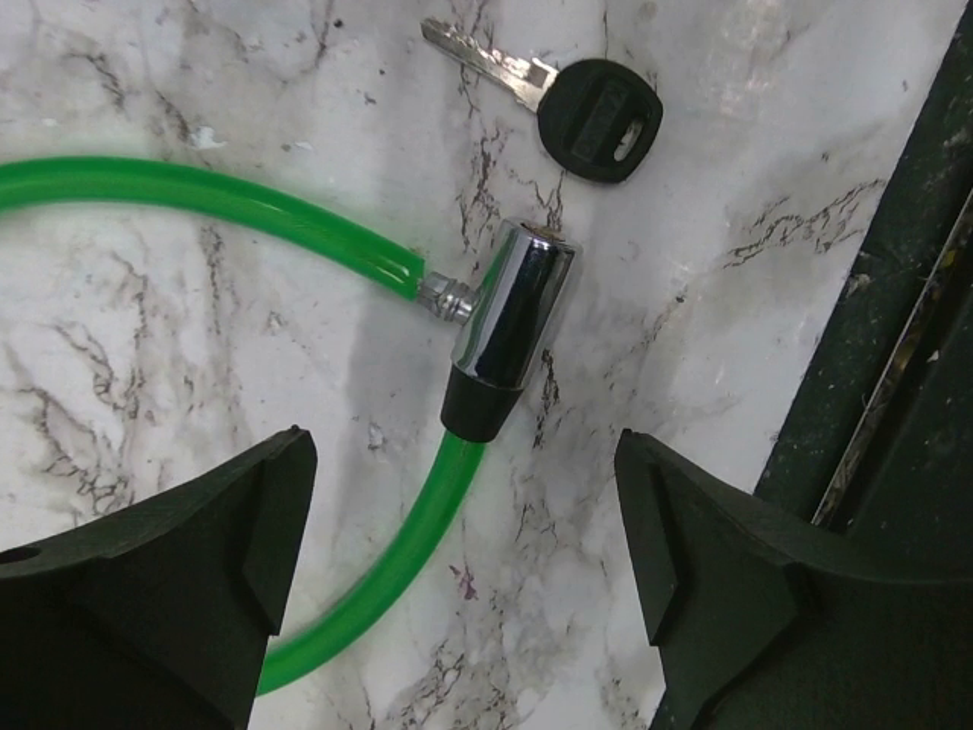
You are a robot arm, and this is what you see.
Going 13 centimetres along the direction the fingers point: short of the key @ [601, 119] still?
Answer: no
how far is the key @ [601, 119] off the gripper centerline, left or right? Measure in centimeters.
Answer: right: 3.3 centimetres
